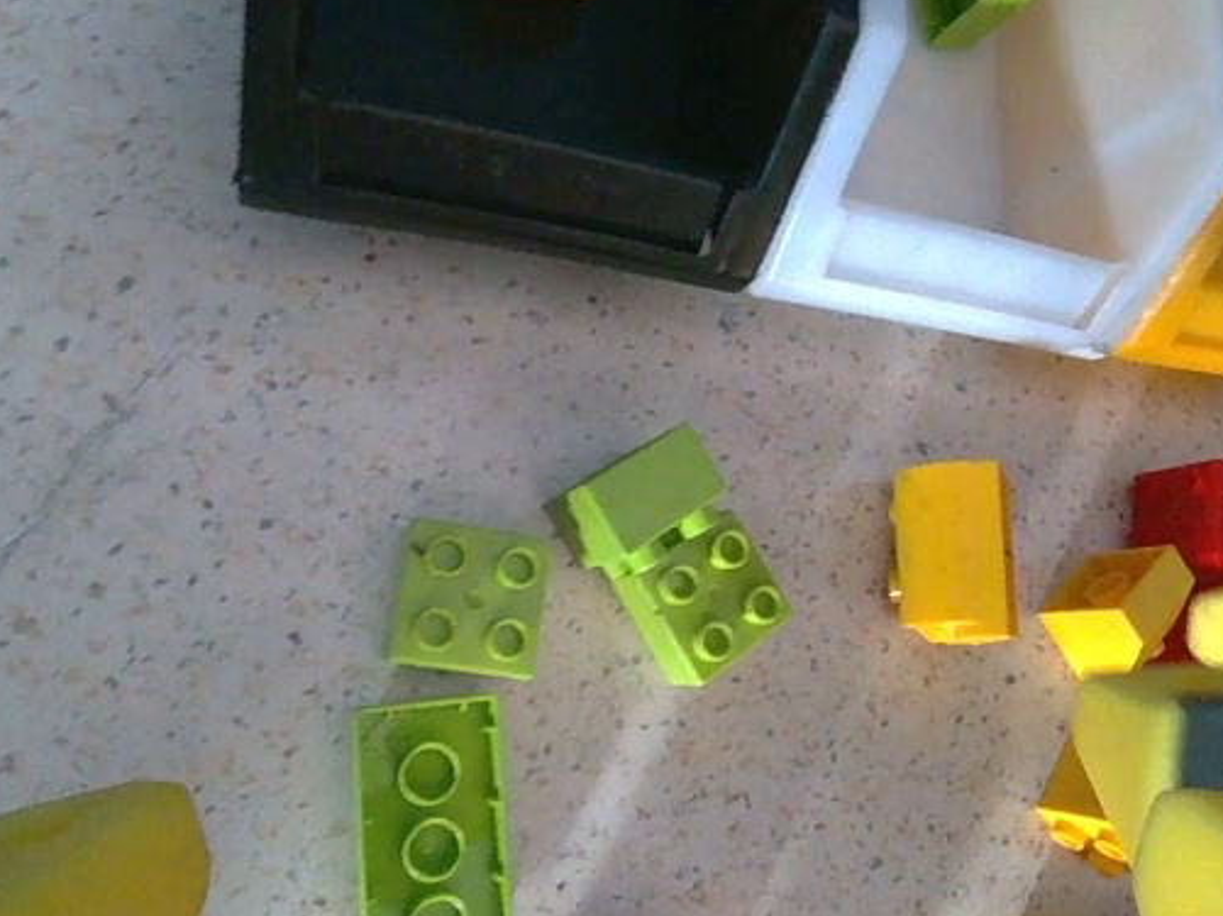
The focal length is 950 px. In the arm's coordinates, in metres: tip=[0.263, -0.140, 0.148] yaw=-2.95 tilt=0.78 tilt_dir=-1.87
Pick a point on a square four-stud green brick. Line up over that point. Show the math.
Square four-stud green brick: pixel (472, 599)
Spot straight below the gripper: (424, 748)
Offset right in the picture ≈ 0.006 m
Offset up in the picture ≈ 0.032 m
Picture right, in the arm's axes = (cos(yaw), sin(yaw)) = (cos(-2.95), sin(-2.95)) = (-0.982, -0.190)
Picture up, in the arm's axes = (-sin(yaw), cos(yaw)) = (0.190, -0.982)
Move = offset right × picture right + offset up × picture up = 0.006 × (-0.982, -0.190) + 0.032 × (0.190, -0.982) = (0.000, -0.033) m
New position = tip + move = (0.263, -0.140) + (0.000, -0.033) = (0.263, -0.173) m
Distance to move = √(0.000² + (-0.033)²) = 0.033 m
Lined up before moving (within 0.02 m)? 0.033 ≥ 0.02, so no
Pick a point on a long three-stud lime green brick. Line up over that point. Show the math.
Long three-stud lime green brick: pixel (430, 856)
Spot straight below the gripper: (424, 748)
Offset right in the picture ≈ 0.003 m
Offset up in the picture ≈ -0.023 m
Picture right, in the arm's axes = (cos(yaw), sin(yaw)) = (cos(-2.95), sin(-2.95)) = (-0.982, -0.190)
Picture up, in the arm's axes = (-sin(yaw), cos(yaw)) = (0.190, -0.982)
Move = offset right × picture right + offset up × picture up = 0.003 × (-0.982, -0.190) + (-0.023) × (0.190, -0.982) = (-0.007, 0.022) m
New position = tip + move = (0.263, -0.140) + (-0.007, 0.022) = (0.256, -0.118) m
Distance to move = √((-0.007)² + 0.022²) = 0.023 m
Lined up before moving (within 0.02 m)? 0.023 ≥ 0.02, so no
